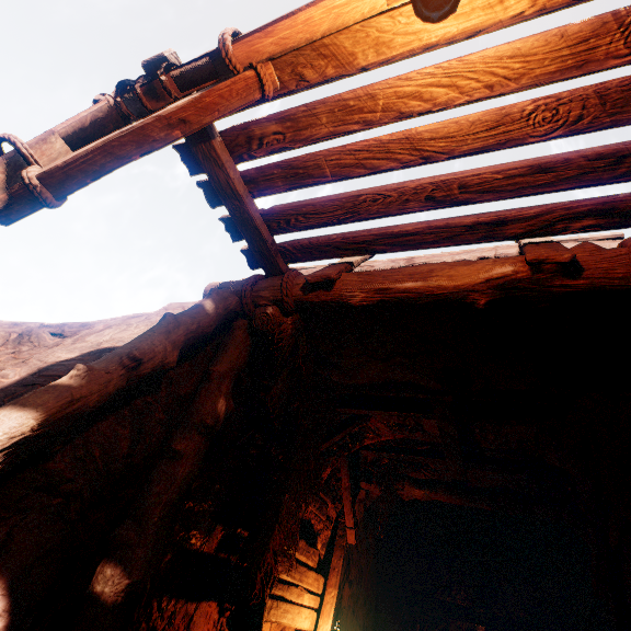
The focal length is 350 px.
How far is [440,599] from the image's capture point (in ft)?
42.6

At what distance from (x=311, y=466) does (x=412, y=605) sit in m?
11.9

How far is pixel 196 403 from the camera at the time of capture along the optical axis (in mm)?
3757

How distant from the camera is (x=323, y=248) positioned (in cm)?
398

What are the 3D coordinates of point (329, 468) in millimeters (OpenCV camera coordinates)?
(262, 2743, 6418)

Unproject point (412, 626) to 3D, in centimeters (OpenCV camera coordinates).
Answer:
(337, 1068, 1232)

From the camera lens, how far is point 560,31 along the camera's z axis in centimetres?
212

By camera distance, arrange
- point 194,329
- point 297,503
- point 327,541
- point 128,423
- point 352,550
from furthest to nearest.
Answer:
point 352,550, point 327,541, point 297,503, point 194,329, point 128,423

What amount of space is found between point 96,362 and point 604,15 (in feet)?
14.1

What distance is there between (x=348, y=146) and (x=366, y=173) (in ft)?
0.97

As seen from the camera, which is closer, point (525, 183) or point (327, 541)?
point (525, 183)

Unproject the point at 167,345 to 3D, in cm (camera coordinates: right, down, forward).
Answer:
(-138, 27, 335)

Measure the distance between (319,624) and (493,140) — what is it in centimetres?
739

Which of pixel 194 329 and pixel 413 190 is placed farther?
pixel 194 329

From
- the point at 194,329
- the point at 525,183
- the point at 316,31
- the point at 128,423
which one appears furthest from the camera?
the point at 194,329

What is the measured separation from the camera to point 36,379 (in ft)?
9.64

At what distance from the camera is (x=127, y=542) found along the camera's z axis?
2964mm

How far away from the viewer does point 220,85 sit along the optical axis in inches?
97.3

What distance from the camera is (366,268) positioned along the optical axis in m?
4.19

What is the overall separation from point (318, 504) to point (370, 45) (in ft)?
21.4

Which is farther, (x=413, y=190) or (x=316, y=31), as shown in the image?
(x=413, y=190)

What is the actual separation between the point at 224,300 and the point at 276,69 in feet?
7.93

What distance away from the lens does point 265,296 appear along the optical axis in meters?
4.18
